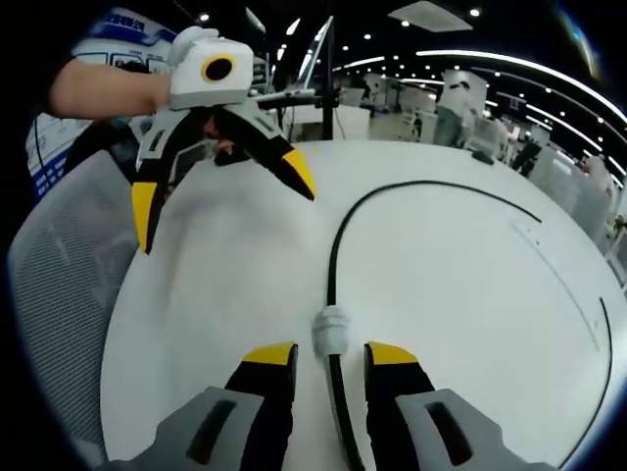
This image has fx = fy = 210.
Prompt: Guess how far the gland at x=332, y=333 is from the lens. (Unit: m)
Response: ~0.119 m

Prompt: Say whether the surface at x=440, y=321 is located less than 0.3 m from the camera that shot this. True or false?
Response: True

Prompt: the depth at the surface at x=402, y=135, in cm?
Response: ~378.8 cm

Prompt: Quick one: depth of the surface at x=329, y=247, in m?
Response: ~0.203 m

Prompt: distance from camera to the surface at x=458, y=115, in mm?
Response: ~2258 mm

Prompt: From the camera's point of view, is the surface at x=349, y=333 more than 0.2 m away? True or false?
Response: False

